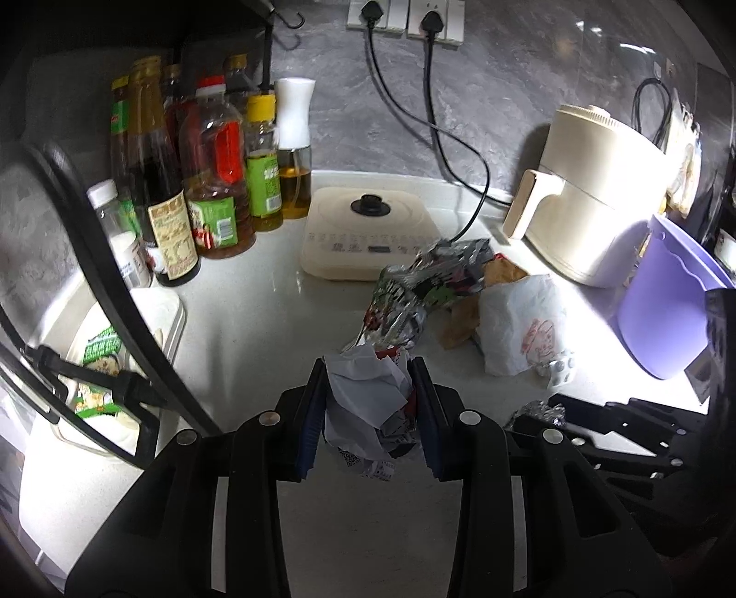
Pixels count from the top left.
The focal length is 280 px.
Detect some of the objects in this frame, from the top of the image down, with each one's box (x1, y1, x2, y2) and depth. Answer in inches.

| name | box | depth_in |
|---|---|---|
| clear plastic container | [179, 75, 255, 259] | 9.1 |
| yellow-capped bottle | [246, 94, 283, 231] | 11.7 |
| white induction cooker | [301, 187, 441, 281] | 12.9 |
| crumpled silver foil wrapper | [356, 239, 494, 350] | 8.4 |
| white plastic bag | [478, 275, 571, 376] | 8.3 |

